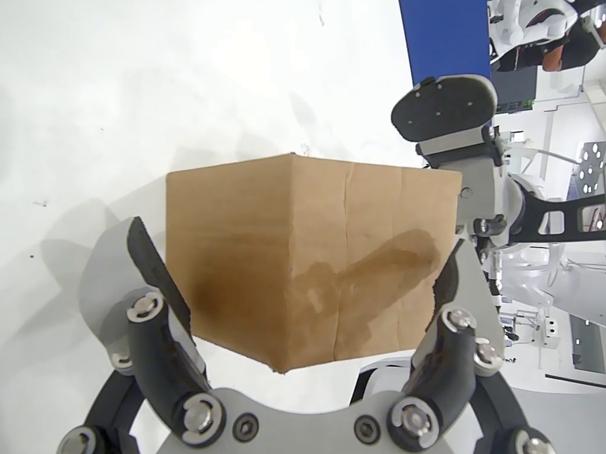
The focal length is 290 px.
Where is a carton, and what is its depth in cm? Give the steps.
Location: (301, 260)
Edges: (293, 369), (316, 158)
Size in the image = √((316 - 293)² + (369 - 158)²) = 212 px
Actual size ≈ 7.7 cm
Depth = focal length × actual size / size in the image = 290 × 7.7 / 212 = 10.5 cm
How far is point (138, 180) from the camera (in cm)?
13.6
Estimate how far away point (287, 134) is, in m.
0.230
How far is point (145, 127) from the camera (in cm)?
13.7
